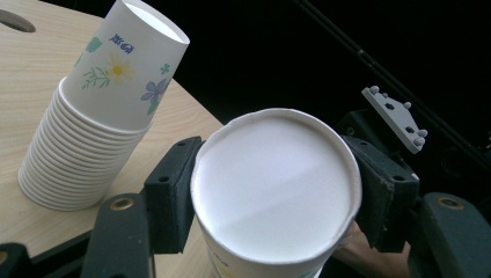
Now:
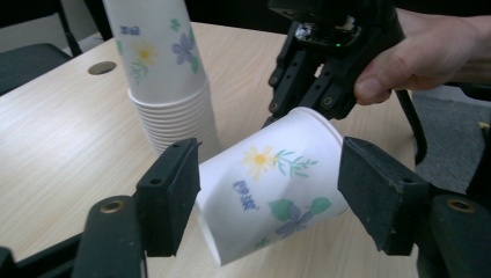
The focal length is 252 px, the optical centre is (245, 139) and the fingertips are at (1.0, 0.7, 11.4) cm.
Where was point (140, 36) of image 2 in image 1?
[128, 55]
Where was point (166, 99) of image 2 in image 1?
[101, 118]
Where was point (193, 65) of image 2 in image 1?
[151, 107]
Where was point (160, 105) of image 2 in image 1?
[89, 121]
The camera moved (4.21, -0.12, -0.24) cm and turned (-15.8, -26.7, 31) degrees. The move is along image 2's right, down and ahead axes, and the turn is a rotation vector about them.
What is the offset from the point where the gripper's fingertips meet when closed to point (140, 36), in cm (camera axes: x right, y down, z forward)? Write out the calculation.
Match in image 1: (128, 55)
Lens distortion: small
Without the rotation = (128, 55) rotated by (15.8, 26.7, -31) degrees = (201, 32)
Disparity in x = 201 - 140 = 61 px
Pixels from centre = 201 - 245 = -44 px
Depth = (focal length * move right - pixels from centre * move ahead) / disparity = (252 * 4.21 - (-44) * (-0.24)) / 61 = (1060.92 - 10.56) / 61 = 1050.36 / 61 = 17.2 cm
Right of the camera = (x - centre x) * depth / focal length = (140 - 245) * 17.2 / 252 = -7.2 cm
Down from the camera = (y - centre y) * depth / focal length = (36 - 139) * 17.2 / 252 = -7.0 cm
Offset = (right, down, depth) - fingertips = (-7.2, -7.0, 17.2) - (1.0, 0.7, 11.4) = (-8.2, -7.7, 5.8) cm
Between the fingers? no
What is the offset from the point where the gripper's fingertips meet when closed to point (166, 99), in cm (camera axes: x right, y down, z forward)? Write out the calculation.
Match in image 1: (101, 118)
Lens distortion: small
Without the rotation = (101, 118) rotated by (15.8, 26.7, -31) degrees = (217, 96)
Disparity in x = 217 - 166 = 51 px
Pixels from centre = 217 - 245 = -28 px
Depth = (focal length * move right - pixels from centre * move ahead) / disparity = (252 * 4.21 - (-28) * (-0.24)) / 51 = (1060.92 - 6.72) / 51 = 1054.2 / 51 = 20.7 cm
Right of the camera = (x - centre x) * depth / focal length = (166 - 245) * 20.7 / 252 = -6.5 cm
Down from the camera = (y - centre y) * depth / focal length = (99 - 139) * 20.7 / 252 = -3.3 cm
Offset = (right, down, depth) - fingertips = (-6.5, -3.3, 20.7) - (1.0, 0.7, 11.4) = (-7.5, -4.0, 9.3) cm
Between the fingers? no
